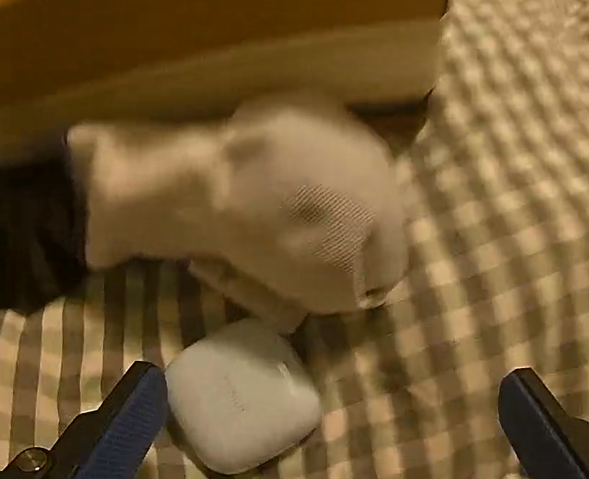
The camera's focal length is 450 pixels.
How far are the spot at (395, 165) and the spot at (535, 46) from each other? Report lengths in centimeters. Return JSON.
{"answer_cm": 12.3}
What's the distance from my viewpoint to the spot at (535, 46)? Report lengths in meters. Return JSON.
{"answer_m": 0.213}
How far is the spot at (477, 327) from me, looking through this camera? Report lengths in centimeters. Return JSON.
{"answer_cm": 14.7}
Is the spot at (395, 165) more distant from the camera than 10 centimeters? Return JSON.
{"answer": true}
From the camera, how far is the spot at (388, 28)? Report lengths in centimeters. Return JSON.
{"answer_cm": 14.7}
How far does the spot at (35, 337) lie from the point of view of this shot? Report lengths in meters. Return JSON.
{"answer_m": 0.154}
